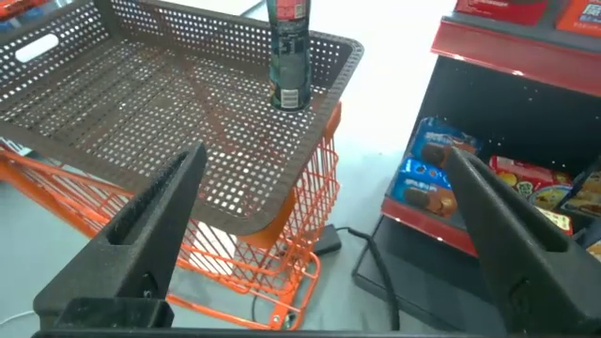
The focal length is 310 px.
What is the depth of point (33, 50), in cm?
47.7
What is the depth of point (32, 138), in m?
0.36
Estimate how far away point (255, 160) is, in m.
0.40
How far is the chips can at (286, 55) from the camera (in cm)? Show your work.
True size ~ 4.9 cm
Endpoints: (270, 56), (309, 55)
Apparent size = sqrt((309 - 270)**2 + (56 - 55)**2) = 39 px
Distance from the camera = focal length * true size / apparent size = 310 * 4.9 / 39 = 38.9 cm
